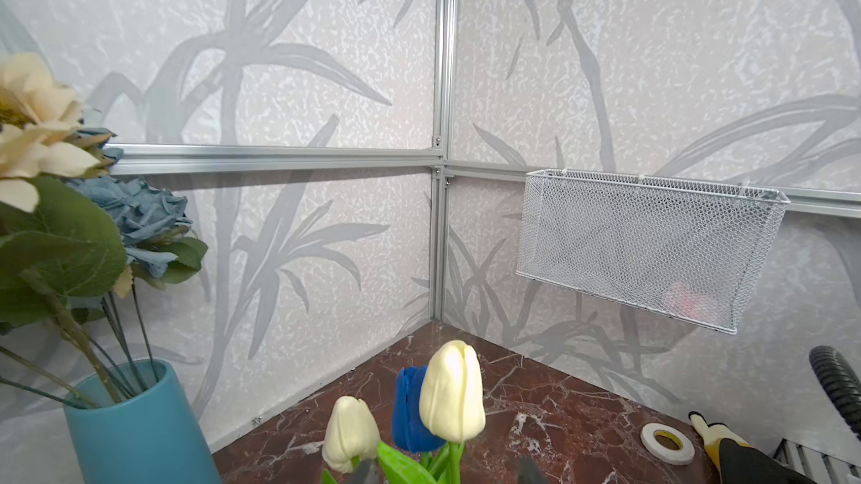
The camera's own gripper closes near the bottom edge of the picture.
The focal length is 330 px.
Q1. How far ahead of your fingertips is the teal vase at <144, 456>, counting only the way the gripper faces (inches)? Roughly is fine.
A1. 5 in.

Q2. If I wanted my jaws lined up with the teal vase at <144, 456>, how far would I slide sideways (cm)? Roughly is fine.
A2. Left 26 cm.

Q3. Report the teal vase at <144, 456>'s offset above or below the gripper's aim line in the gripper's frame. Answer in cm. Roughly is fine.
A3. Down 16 cm.

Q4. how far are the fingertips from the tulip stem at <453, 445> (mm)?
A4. 83 mm.

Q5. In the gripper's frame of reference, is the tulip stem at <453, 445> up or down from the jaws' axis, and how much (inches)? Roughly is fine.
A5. Down 2 in.

